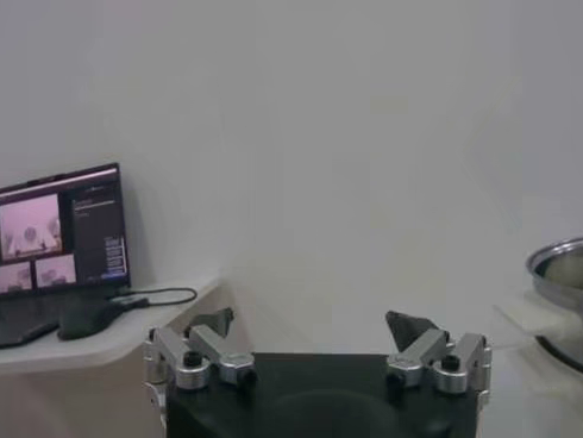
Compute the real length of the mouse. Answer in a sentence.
I make the mouse about 9.8 cm.
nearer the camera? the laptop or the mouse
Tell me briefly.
the mouse
